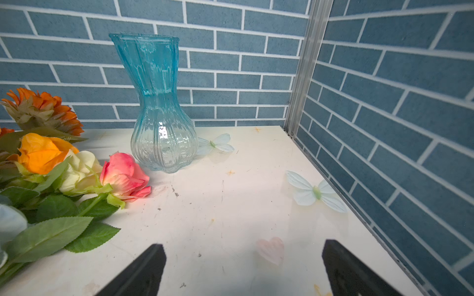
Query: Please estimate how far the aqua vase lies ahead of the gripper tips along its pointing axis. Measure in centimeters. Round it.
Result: 19
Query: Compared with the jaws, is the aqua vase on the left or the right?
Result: left
